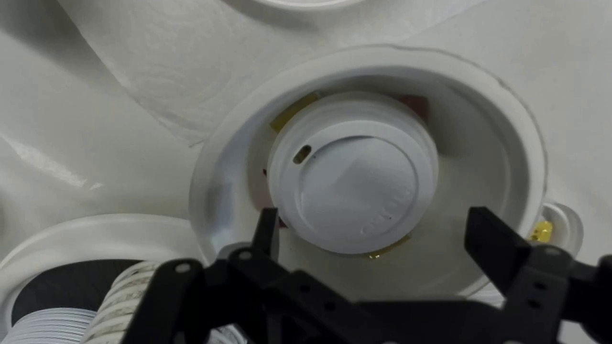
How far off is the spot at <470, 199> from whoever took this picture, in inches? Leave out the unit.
7.0

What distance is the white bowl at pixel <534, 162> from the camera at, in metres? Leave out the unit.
0.141

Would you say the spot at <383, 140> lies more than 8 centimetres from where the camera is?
Yes.

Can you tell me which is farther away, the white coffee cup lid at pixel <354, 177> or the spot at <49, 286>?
spot at <49, 286>

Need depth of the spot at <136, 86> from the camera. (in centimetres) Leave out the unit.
16.0

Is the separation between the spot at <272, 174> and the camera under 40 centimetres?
Yes.

